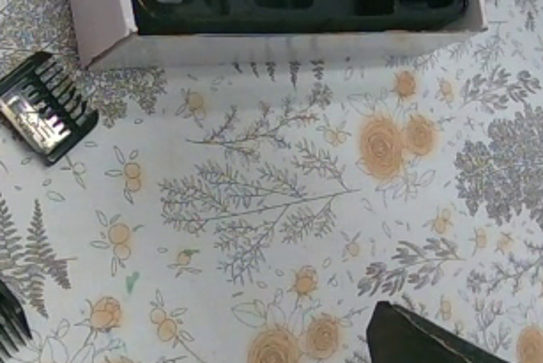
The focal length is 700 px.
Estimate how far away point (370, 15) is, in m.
0.43
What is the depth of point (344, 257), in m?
0.46
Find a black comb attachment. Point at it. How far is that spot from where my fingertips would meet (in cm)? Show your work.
Where the fingertips would meet: pixel (169, 317), depth ≈ 14.9 cm
Black comb attachment: pixel (38, 98), depth ≈ 35.5 cm
Ahead = object depth − fingertip depth = 35.5 − 14.9 = 20.6 cm
Right of the fingertips ≈ -6.9 cm
Down from the fingertips ≈ -8.7 cm
Total distance = √(ahead² + right² + down²) = √(20.6² + (-6.9)² + (-8.7)²) = 23.4 cm
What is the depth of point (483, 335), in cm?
52.8
